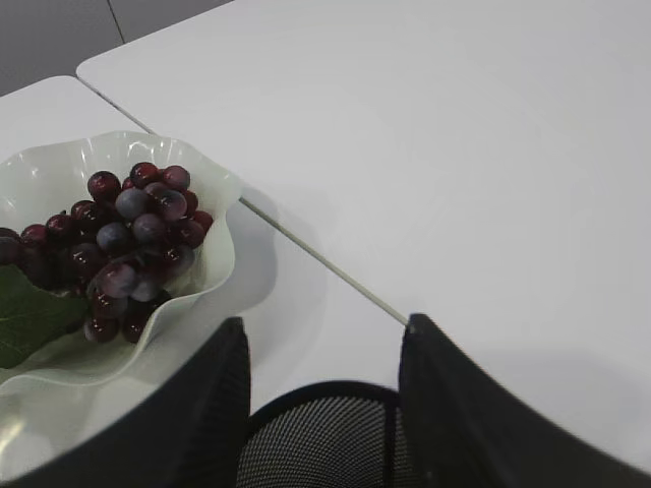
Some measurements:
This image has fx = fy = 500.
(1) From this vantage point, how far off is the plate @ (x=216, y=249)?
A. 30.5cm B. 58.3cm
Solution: A.
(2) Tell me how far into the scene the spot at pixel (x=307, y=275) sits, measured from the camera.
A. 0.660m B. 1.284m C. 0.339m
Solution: C.
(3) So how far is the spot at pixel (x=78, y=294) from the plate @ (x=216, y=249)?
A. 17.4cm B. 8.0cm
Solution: B.
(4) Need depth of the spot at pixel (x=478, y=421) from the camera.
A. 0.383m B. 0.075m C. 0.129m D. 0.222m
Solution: B.
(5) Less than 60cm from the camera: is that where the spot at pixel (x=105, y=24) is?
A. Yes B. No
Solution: B.
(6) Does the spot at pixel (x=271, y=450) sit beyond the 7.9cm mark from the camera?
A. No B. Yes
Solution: B.
